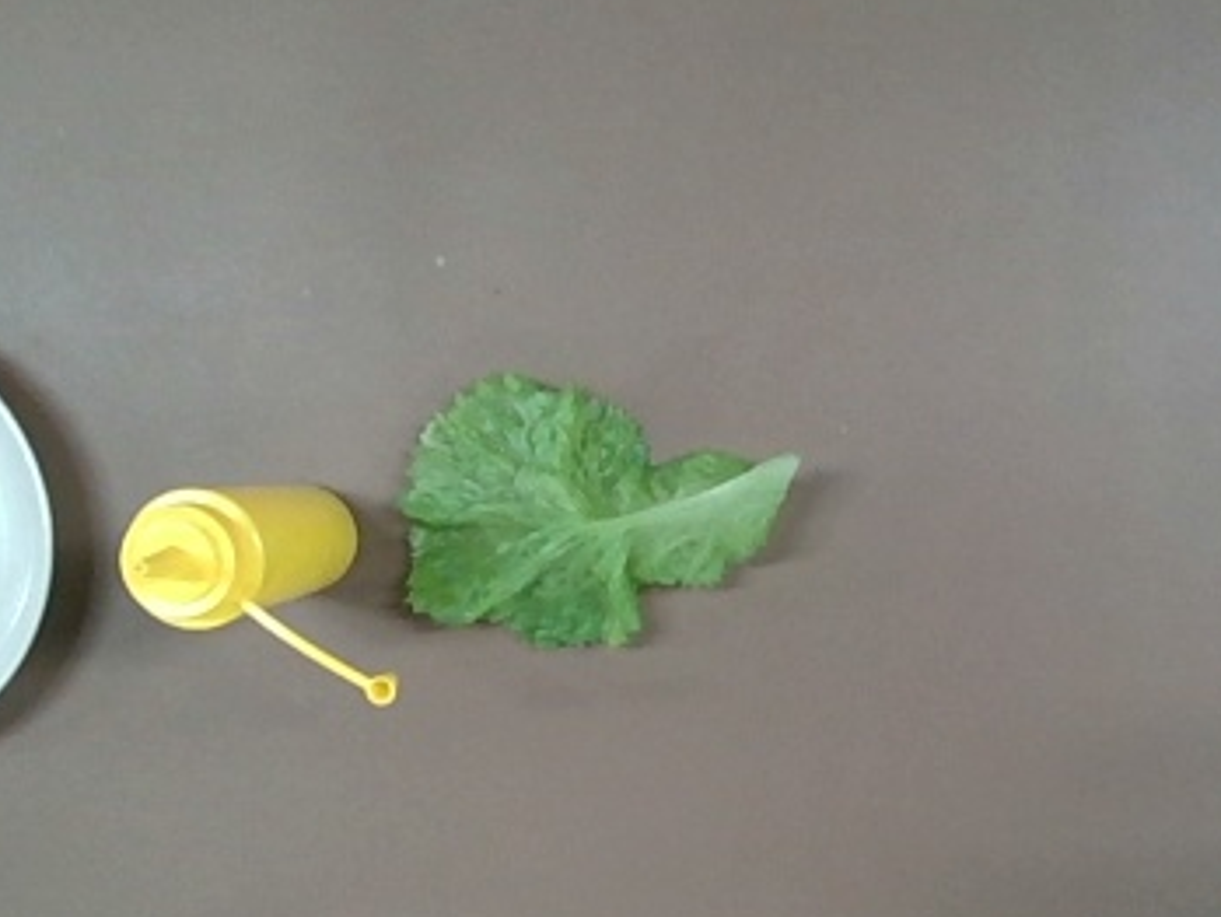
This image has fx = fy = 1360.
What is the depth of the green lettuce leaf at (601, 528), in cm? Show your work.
Physical size ≈ 14.4 cm
Opposite edges: (412, 481), (737, 562)
Apparent size = sqrt((737 - 412)^2 + (562 - 481)^2) = 335 px
Depth = focal length * physical size / apparent size = 1360 * 14.4 / 335 = 58.5 cm
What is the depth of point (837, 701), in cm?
60.5
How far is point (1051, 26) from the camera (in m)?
0.578
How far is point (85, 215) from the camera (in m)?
0.578
